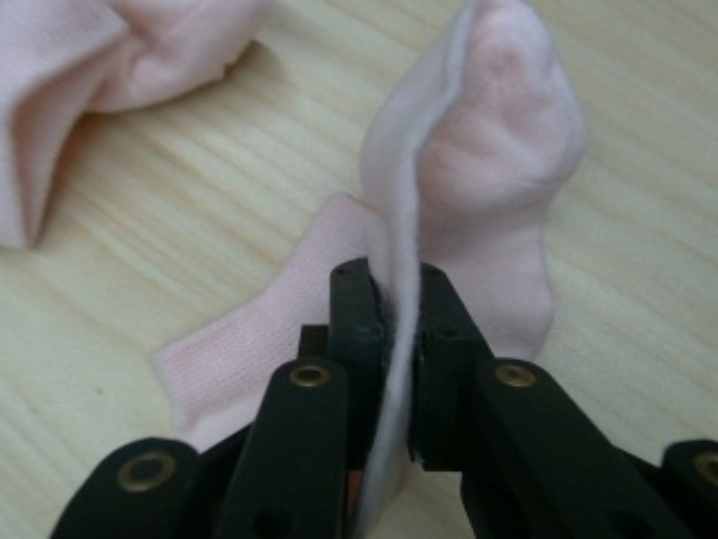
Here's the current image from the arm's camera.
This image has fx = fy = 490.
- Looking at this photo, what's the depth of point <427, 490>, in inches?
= 4.3
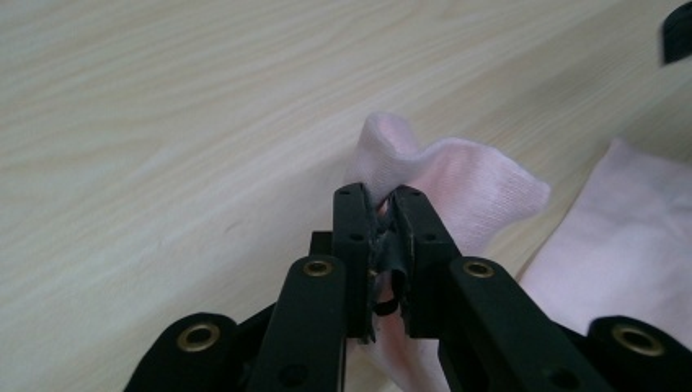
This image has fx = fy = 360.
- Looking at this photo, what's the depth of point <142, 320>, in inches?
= 5.6
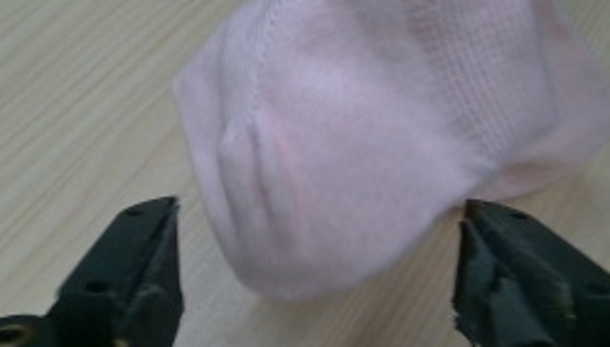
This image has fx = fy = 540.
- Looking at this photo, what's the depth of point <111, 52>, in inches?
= 9.2
